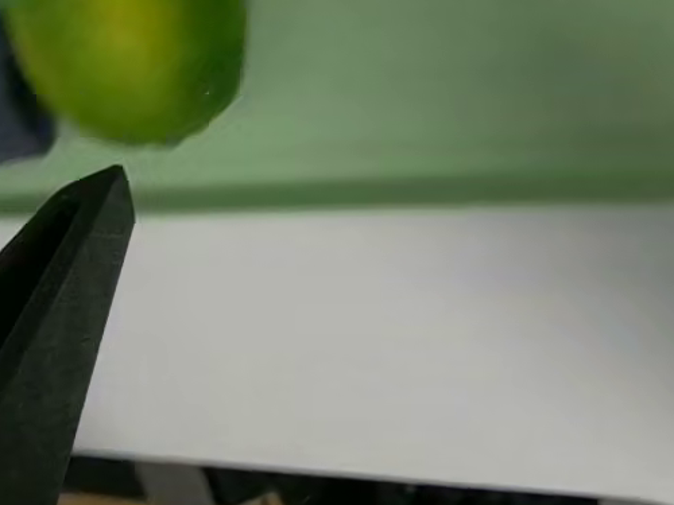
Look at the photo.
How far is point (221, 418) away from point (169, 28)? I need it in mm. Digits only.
213

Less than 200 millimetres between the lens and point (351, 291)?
No.

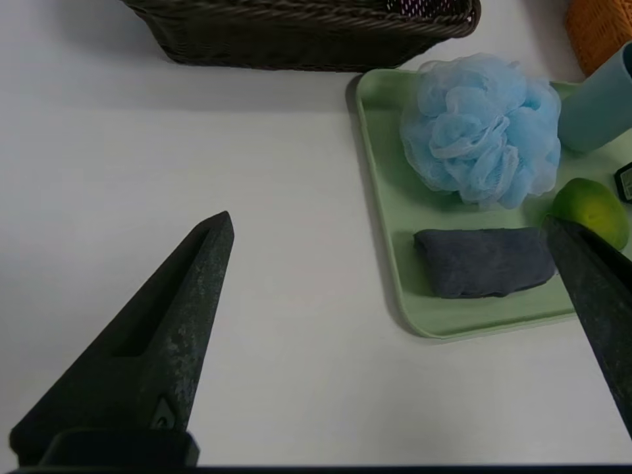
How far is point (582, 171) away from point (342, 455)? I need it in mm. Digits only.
391

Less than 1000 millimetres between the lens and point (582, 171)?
Yes.

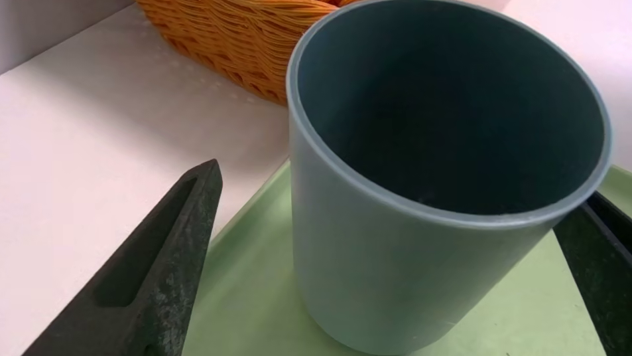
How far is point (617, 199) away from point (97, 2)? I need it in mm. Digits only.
318

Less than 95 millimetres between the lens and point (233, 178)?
No.

